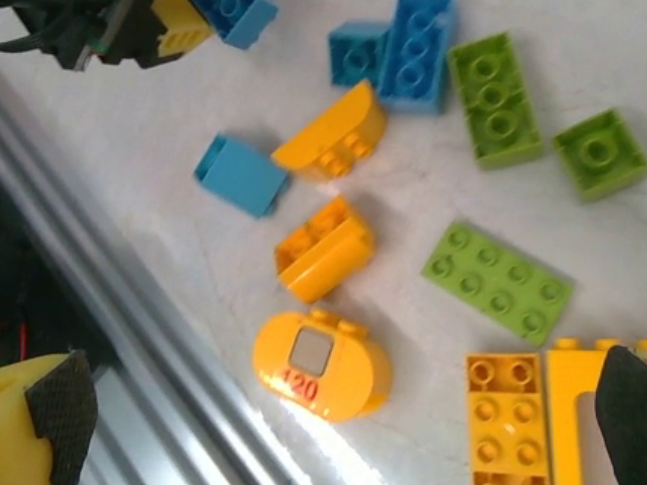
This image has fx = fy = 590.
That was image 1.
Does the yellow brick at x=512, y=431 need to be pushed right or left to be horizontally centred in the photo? left
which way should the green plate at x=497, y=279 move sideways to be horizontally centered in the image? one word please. left
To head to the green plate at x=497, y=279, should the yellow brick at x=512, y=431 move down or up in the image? up
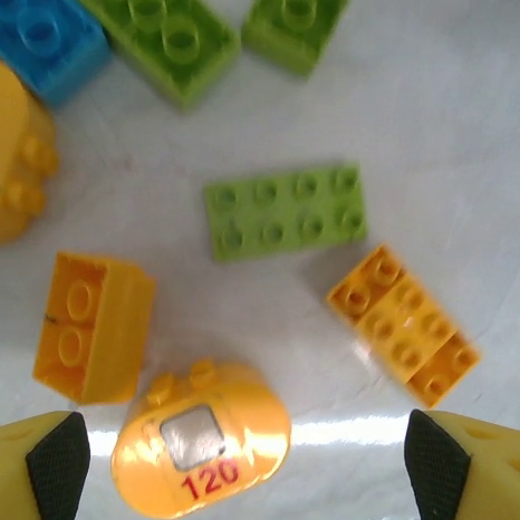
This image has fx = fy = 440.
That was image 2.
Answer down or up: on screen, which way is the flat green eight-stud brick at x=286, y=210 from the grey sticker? up
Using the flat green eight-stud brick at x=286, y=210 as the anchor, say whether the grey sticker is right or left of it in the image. left
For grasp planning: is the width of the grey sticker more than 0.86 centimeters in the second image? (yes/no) yes
